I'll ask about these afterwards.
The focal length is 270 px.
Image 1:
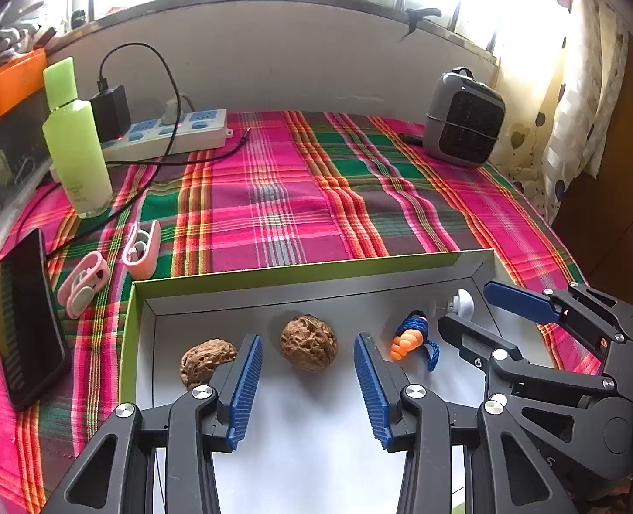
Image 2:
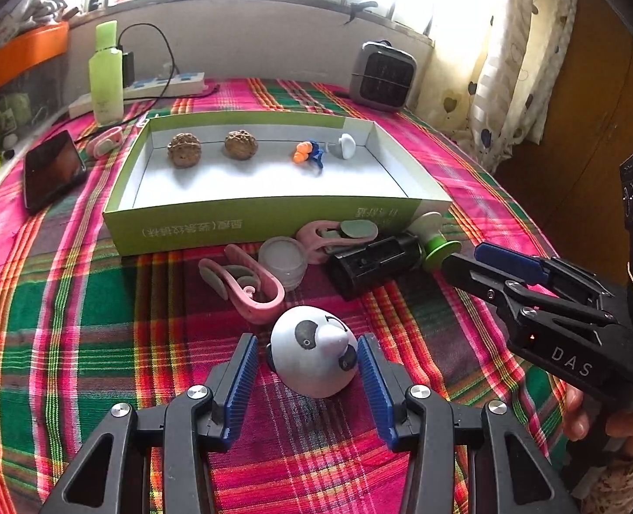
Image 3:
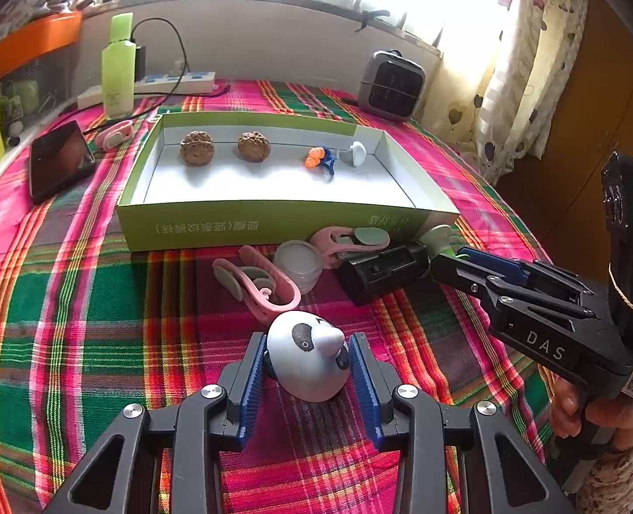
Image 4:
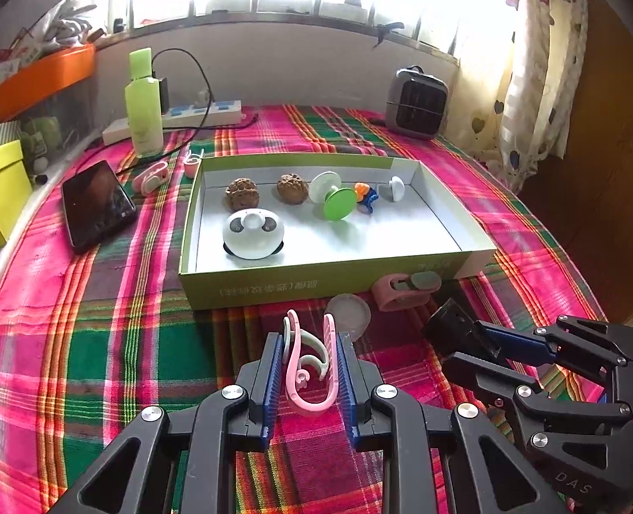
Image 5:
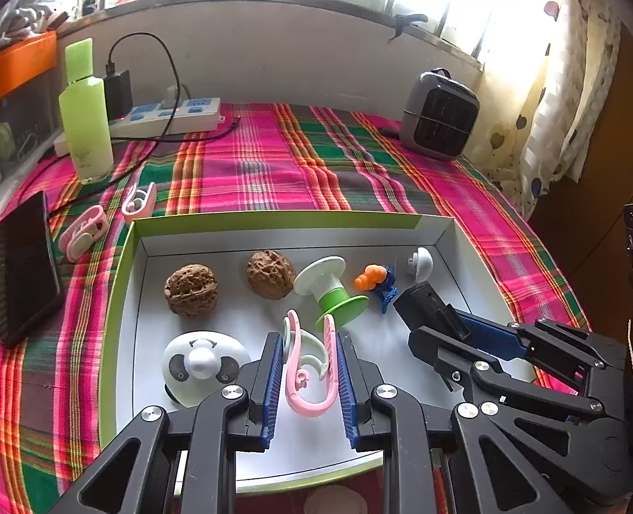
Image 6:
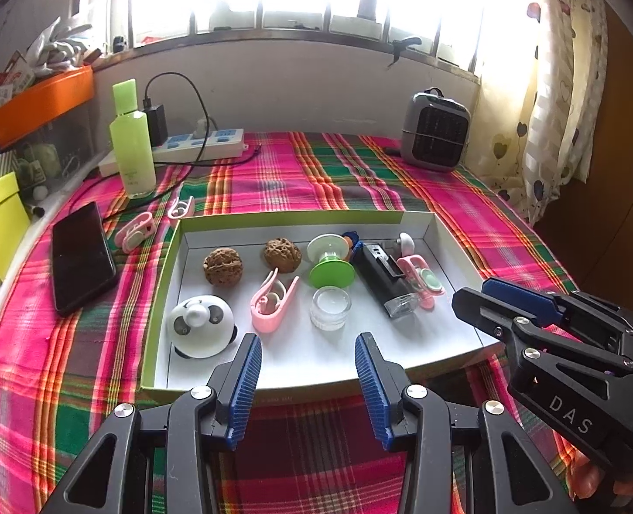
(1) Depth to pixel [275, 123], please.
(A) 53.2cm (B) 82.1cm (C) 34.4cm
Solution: (A) 53.2cm
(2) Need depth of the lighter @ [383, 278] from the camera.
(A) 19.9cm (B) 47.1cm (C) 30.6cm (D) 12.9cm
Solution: (A) 19.9cm
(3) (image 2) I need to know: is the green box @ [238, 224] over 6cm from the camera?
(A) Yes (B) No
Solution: (A) Yes
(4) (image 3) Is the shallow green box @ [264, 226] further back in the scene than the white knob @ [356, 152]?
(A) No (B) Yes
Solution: (A) No
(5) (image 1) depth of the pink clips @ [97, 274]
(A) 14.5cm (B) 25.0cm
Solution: (A) 14.5cm
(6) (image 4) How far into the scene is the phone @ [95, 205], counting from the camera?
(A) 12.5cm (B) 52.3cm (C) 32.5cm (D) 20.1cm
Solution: (D) 20.1cm
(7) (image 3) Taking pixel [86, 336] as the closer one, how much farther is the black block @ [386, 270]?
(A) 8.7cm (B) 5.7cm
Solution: (B) 5.7cm
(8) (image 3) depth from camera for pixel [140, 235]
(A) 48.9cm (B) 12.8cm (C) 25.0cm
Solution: (B) 12.8cm
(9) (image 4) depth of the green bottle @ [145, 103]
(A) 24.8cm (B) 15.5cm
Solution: (A) 24.8cm
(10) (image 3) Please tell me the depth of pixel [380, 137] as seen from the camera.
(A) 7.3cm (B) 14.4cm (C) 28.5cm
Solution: (C) 28.5cm
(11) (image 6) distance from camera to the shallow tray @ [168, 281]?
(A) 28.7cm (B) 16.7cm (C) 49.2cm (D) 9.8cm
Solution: (B) 16.7cm
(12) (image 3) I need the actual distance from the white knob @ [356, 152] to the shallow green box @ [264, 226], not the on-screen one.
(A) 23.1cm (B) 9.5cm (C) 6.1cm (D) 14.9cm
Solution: (D) 14.9cm
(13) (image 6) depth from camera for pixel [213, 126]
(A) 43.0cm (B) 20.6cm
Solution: (A) 43.0cm
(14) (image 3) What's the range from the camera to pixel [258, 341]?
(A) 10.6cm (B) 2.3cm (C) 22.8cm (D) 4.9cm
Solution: (A) 10.6cm
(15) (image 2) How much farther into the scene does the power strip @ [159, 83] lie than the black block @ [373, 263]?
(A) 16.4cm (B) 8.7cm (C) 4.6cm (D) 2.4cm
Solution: (A) 16.4cm
